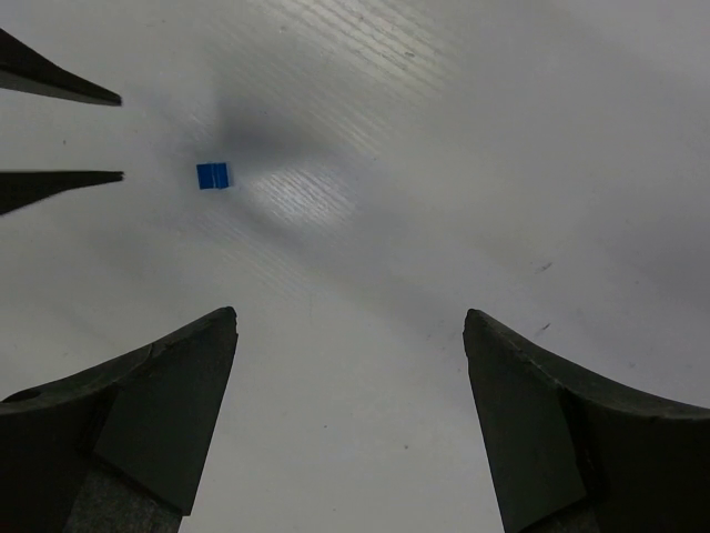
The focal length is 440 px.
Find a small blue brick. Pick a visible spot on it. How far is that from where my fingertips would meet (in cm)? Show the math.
Where the fingertips would meet: at (348, 318), depth: about 14.9 cm
Small blue brick: at (213, 174), depth: about 27.6 cm
Ahead = object depth - fingertip depth = 27.6 - 14.9 = 12.7 cm
Right of the fingertips: about -9.0 cm
Down from the fingertips: about -7.5 cm
Straight-line distance = sqrt(ahead^2 + right^2 + down^2) = sqrt(12.7^2 + (-9.0)^2 + (-7.5)^2) = 17.3 cm
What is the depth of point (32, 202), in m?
0.18
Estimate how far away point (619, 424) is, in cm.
5.7
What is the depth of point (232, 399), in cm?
32.8
